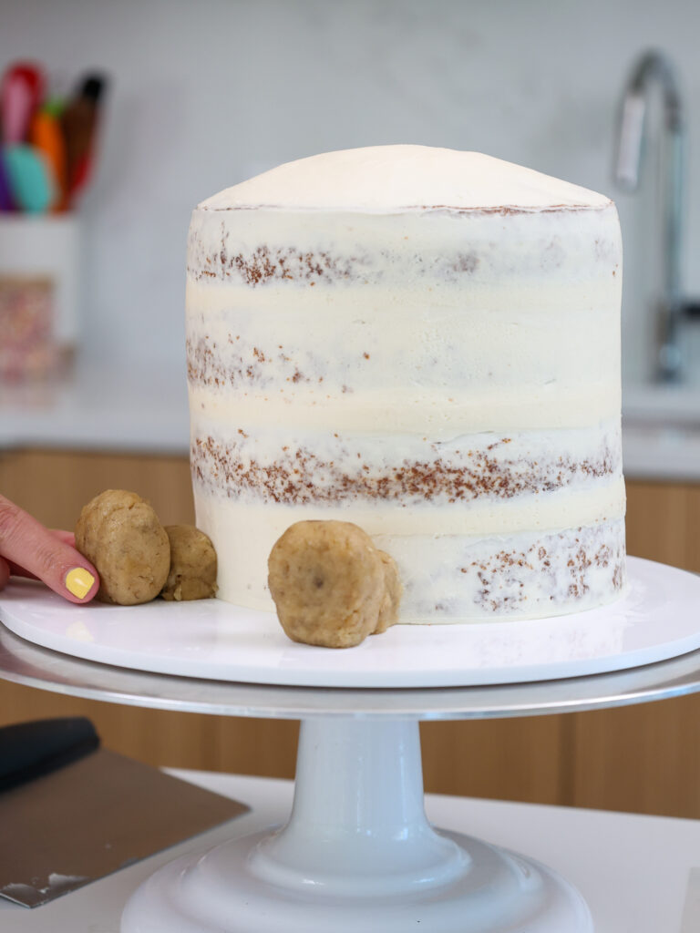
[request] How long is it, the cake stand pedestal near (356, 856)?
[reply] Approximately 18.1cm
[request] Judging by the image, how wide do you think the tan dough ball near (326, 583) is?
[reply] Approximately 4.3cm
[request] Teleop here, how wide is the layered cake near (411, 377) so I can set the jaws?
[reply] Approximately 20.7cm
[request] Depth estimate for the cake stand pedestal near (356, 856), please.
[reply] Approximately 86.2cm
